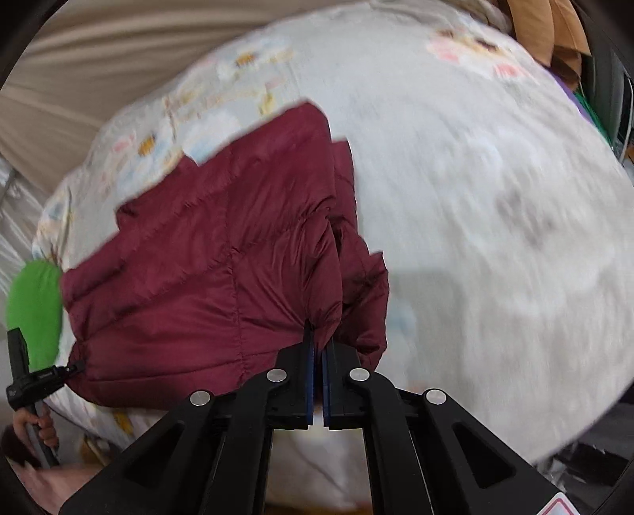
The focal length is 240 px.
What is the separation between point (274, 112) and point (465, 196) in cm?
31.5

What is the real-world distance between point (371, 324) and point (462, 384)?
99mm

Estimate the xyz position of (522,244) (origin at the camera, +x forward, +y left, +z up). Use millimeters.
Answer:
(171, -188, 23)

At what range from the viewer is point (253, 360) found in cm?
16.8

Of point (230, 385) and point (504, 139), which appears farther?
point (504, 139)

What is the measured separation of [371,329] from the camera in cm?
13.5

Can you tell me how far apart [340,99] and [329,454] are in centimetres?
43.2

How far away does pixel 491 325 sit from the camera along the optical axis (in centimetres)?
16.0

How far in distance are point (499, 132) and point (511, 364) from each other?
27.4 centimetres

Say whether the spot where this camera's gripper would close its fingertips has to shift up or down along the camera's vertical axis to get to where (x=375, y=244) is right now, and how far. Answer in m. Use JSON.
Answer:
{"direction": "up", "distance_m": 0.058}

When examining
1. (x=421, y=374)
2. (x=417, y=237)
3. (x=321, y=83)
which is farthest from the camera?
(x=321, y=83)

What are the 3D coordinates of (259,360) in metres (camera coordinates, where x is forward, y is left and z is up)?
(0.167, 0.045, -0.067)

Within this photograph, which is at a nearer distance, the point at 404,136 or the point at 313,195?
the point at 313,195

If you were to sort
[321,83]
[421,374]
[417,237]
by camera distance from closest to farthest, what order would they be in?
[421,374] → [417,237] → [321,83]

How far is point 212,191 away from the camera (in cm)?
21.0

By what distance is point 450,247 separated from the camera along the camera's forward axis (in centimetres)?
19.3

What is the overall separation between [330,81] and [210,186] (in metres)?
0.285

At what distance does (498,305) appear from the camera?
0.163 m

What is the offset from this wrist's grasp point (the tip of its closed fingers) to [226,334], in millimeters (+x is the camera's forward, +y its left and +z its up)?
(47, 75, -15)

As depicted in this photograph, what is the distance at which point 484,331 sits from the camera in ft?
0.527

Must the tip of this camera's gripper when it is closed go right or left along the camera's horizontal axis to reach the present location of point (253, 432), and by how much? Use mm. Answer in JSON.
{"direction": "left", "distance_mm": 19}

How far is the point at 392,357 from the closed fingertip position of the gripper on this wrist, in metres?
0.079

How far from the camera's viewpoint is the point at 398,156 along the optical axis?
0.242 m

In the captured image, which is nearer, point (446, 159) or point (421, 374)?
point (421, 374)

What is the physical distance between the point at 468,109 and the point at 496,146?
77 millimetres

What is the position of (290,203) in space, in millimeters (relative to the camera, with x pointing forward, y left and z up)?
(180, 23, 49)

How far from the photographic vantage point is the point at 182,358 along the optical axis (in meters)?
0.175
